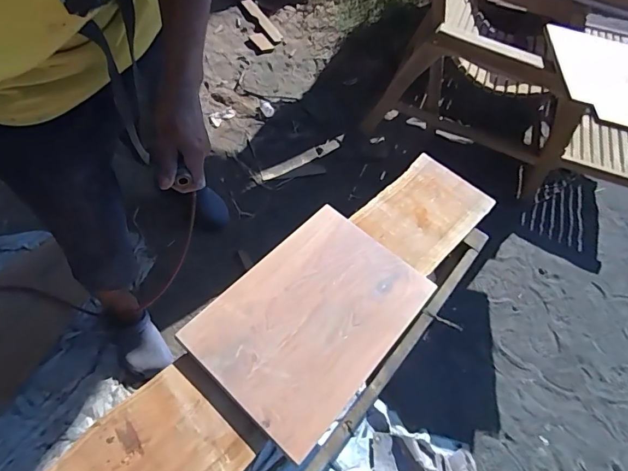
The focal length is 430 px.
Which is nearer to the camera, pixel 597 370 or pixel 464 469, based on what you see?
pixel 464 469

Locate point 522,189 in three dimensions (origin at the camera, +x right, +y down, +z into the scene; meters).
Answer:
(0.799, -0.181, 1.731)

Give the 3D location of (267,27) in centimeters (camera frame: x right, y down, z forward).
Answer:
(-22.9, -101.4, 202.2)

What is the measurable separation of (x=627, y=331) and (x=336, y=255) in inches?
43.15

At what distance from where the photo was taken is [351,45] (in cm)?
206.5

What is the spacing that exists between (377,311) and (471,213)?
1.222 feet

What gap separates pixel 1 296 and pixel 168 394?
2.518ft

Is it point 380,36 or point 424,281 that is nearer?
point 424,281

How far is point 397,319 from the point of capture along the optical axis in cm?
82.8

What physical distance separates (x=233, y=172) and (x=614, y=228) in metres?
1.420

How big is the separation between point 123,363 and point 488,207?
0.984m

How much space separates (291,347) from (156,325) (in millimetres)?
557

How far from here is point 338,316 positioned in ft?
2.635

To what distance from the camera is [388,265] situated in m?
0.876

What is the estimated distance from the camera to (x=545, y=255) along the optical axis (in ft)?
5.148

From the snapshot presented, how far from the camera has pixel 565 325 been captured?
1419 millimetres

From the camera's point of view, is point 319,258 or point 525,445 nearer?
point 319,258

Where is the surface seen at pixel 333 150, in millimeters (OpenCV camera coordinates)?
(72, -340, 1701)

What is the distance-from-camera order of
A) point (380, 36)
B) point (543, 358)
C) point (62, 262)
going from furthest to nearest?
1. point (380, 36)
2. point (543, 358)
3. point (62, 262)

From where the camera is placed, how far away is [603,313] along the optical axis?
1466mm

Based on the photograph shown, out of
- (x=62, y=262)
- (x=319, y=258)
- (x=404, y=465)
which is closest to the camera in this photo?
(x=319, y=258)

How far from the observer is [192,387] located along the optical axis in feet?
2.288

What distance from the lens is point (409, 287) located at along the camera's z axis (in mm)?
864
